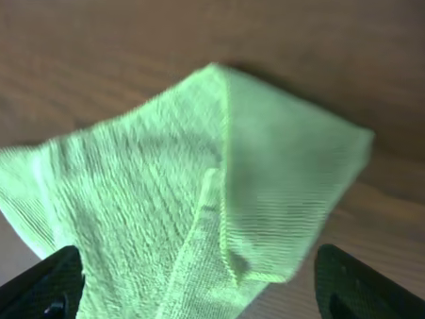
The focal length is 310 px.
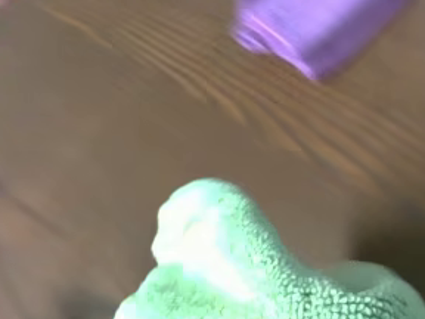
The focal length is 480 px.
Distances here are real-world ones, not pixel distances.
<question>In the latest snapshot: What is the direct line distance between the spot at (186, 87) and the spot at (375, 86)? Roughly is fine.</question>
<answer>195 millimeters</answer>
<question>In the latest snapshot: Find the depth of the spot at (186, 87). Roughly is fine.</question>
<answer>505 millimeters</answer>
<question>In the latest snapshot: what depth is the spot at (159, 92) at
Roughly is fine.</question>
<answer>519 millimeters</answer>
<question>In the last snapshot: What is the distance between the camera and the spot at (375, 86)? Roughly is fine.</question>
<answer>405 millimeters</answer>
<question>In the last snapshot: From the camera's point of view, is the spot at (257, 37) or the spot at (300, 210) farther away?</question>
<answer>The spot at (257, 37)</answer>
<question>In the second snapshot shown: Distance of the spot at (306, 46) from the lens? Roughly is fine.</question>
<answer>407 millimeters</answer>
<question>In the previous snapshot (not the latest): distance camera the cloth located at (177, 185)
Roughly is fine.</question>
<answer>212 millimeters</answer>
